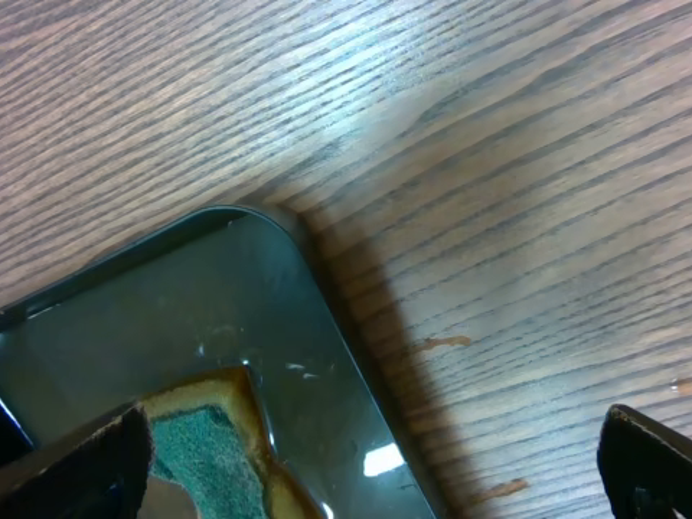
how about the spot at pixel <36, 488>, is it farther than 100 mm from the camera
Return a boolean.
false
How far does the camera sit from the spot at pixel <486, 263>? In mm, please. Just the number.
178
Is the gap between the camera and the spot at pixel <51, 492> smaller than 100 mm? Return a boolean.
true
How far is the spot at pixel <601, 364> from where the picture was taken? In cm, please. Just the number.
18.4
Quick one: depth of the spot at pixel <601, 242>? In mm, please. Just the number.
170
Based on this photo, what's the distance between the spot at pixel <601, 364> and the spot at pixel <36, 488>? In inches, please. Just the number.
7.4
